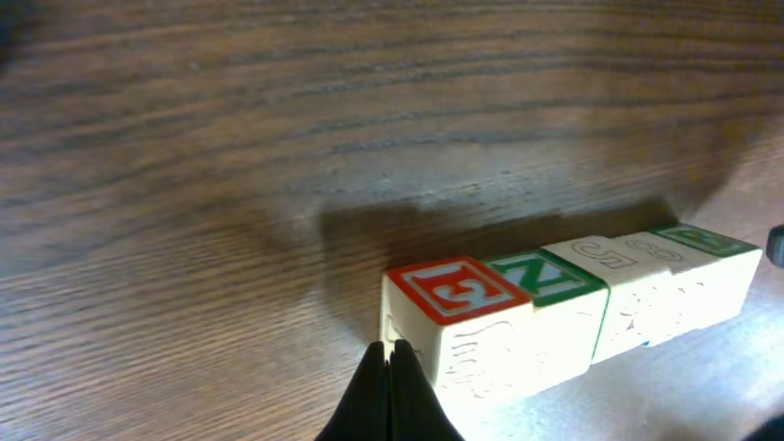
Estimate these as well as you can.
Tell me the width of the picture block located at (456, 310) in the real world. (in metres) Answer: Maybe 0.040 metres.
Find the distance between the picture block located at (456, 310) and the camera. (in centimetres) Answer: 9.5 centimetres from the camera.
